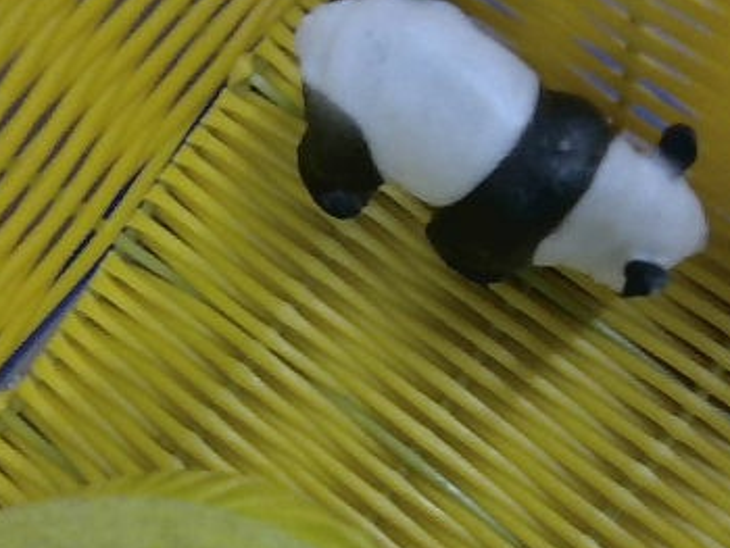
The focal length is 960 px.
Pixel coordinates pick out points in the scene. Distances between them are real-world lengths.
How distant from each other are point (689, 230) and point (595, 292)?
3.3cm

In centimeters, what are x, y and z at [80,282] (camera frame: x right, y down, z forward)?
(-5.9, 0.2, 19.9)

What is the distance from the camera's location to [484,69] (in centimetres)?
15.8

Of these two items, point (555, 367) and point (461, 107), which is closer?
point (461, 107)

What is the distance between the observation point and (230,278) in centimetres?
19.6

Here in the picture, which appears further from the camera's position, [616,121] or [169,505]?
[616,121]

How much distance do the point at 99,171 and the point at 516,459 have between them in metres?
0.100

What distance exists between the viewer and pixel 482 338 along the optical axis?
194 millimetres

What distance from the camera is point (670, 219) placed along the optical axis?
0.535 ft

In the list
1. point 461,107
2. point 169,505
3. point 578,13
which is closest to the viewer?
point 169,505

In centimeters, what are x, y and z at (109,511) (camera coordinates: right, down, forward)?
(-3.3, 3.0, 12.2)

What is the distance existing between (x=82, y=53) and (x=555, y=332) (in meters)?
0.105

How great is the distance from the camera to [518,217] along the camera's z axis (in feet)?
0.523

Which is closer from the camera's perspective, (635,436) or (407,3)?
(407,3)

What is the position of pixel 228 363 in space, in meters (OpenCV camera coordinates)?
(-0.027, 0.018, 0.192)

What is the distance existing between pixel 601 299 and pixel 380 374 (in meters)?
0.047

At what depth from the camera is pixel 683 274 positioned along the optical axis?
7.65 inches

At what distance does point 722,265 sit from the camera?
194mm

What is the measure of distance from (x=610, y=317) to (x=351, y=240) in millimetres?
55

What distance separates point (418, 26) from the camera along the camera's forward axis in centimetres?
16.0

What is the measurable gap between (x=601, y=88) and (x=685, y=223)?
0.038m

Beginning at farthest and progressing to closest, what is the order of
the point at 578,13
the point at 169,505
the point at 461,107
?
1. the point at 578,13
2. the point at 461,107
3. the point at 169,505

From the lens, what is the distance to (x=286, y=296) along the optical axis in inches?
7.70
